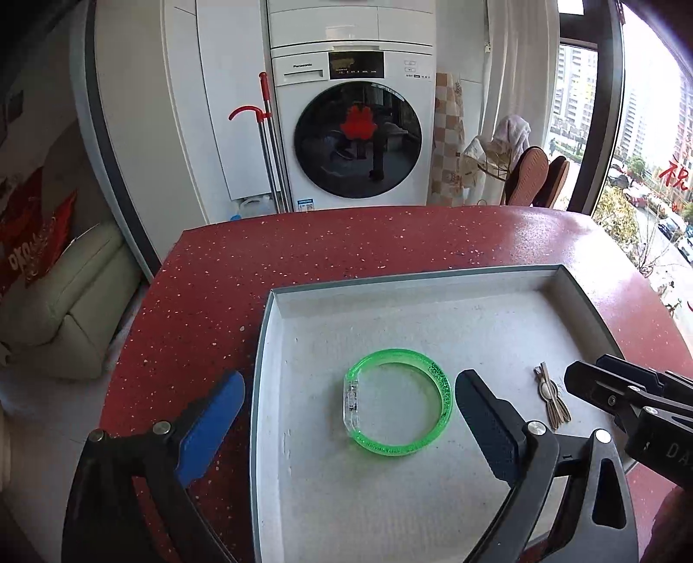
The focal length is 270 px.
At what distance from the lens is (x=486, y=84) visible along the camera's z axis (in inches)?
30.66

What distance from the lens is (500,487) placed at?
11.9 centimetres

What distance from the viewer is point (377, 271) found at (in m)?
0.270

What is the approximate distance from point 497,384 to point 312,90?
1.006 m

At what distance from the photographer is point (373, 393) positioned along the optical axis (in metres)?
0.177

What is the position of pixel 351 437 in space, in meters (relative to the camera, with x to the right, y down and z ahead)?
(0.001, 0.091, 0.157)

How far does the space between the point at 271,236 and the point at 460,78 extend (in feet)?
3.753

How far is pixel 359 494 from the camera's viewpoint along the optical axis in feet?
0.426

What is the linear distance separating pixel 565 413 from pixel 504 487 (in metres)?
0.080

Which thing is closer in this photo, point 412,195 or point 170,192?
point 170,192

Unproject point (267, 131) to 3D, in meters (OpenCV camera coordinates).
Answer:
(-0.247, -0.499, 0.672)

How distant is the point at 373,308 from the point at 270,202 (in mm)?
1020

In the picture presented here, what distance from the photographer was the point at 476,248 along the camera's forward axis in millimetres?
293

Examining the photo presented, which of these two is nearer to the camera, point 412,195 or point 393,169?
point 393,169

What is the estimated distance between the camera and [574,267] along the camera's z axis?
10.43 inches

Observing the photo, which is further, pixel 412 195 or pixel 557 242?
pixel 412 195

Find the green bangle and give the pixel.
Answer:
(399, 405)

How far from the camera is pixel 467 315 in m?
0.220
